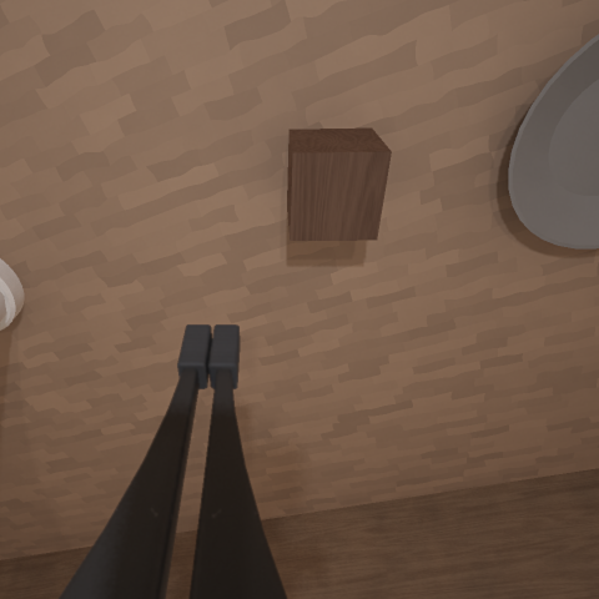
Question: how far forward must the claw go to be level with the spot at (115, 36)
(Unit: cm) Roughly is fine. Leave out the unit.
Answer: 23

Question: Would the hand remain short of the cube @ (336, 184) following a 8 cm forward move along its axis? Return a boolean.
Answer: True

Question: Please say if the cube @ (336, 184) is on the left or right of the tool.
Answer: right

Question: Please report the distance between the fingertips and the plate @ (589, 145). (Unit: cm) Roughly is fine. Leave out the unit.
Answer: 33

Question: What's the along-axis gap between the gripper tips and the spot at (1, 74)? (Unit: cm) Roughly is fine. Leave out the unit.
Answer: 23

